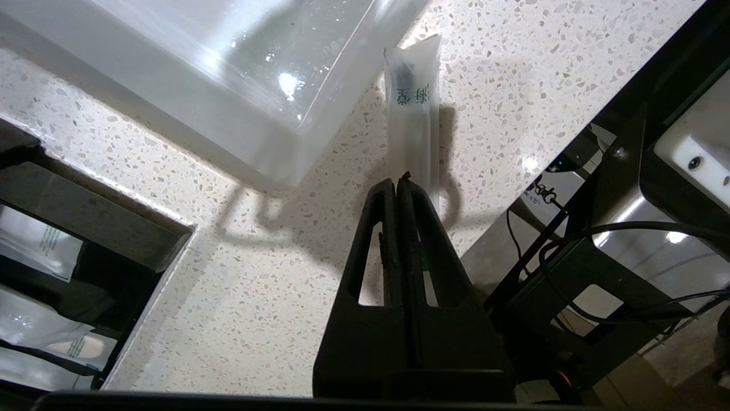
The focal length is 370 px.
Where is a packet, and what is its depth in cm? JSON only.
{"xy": [411, 120], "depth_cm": 21.6}
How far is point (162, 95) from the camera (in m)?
0.23
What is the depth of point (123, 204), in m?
0.26
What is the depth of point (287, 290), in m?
0.30
